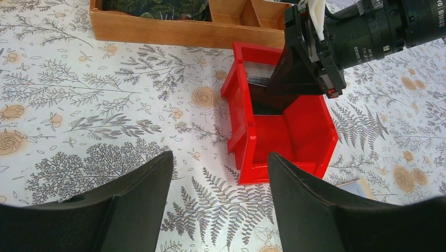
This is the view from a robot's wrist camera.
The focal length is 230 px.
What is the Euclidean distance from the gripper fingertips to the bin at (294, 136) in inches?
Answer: 9.0 in
